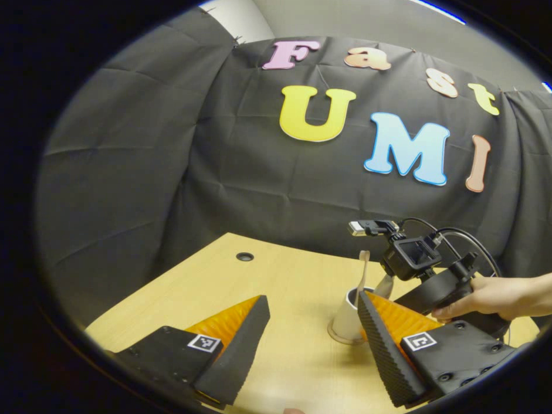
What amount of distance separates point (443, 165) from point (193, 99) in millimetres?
1417

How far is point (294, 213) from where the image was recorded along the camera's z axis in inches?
35.88

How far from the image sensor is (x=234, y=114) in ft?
3.030

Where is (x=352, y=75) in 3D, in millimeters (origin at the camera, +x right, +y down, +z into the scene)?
(360, -818, 715)

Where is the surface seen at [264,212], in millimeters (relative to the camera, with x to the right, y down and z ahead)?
(-61, 32, 953)

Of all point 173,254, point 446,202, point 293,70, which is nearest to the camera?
point 446,202

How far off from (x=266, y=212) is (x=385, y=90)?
97.7 centimetres

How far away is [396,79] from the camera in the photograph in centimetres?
63.0

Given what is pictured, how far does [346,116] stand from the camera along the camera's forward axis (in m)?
0.770

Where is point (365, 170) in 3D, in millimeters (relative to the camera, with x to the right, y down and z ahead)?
(405, -194, 781)

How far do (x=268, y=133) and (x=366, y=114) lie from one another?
1.663 ft

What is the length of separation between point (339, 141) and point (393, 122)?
0.303 m

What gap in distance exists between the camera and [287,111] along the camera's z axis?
85.3 cm

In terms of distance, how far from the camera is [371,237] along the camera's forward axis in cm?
80.8

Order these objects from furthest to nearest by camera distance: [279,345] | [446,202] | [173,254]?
[173,254] > [446,202] > [279,345]

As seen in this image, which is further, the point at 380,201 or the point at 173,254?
the point at 173,254

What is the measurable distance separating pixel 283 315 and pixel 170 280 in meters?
0.328

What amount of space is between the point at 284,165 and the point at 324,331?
79.2 cm

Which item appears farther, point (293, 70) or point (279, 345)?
point (293, 70)

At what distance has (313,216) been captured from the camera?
0.886 meters

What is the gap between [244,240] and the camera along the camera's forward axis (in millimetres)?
813

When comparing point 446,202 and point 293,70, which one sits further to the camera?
point 293,70

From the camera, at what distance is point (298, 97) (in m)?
0.823
